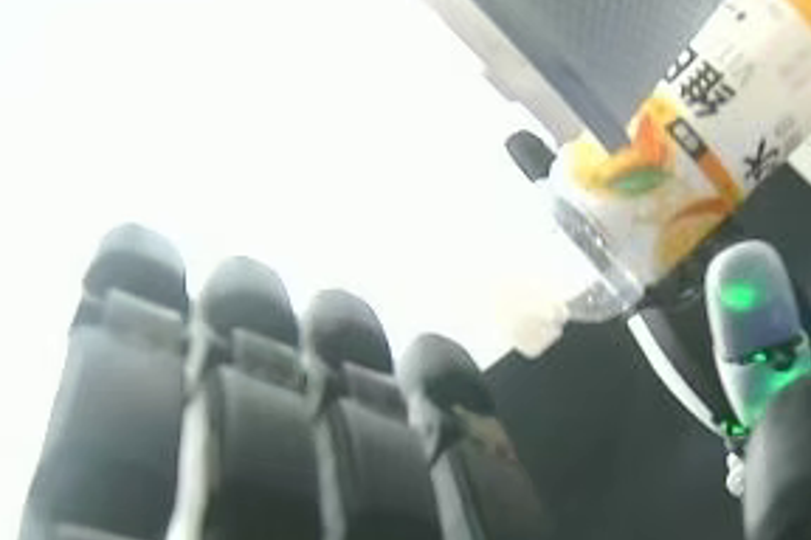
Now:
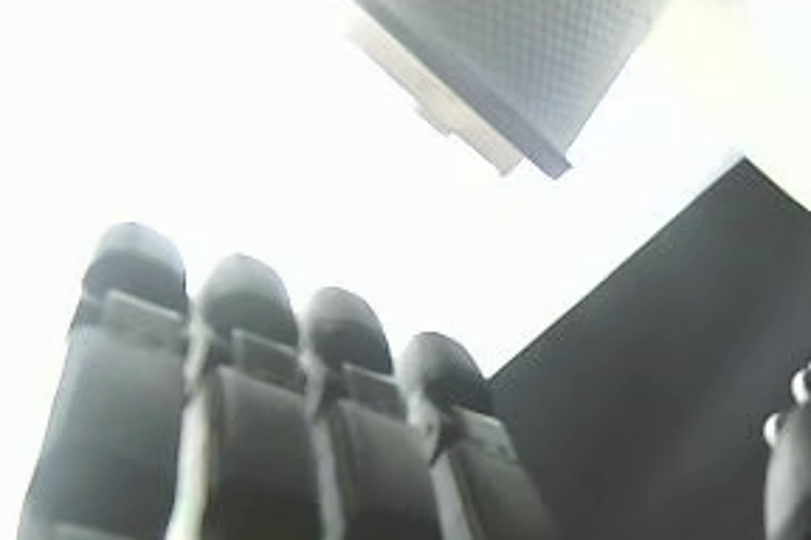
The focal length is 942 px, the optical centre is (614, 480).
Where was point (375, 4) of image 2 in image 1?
out of view
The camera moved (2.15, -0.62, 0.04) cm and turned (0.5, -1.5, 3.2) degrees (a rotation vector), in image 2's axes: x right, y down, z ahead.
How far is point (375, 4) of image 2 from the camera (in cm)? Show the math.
In image 1: out of view, so can't triangulate
Depth by eye ≈ 26.3 cm
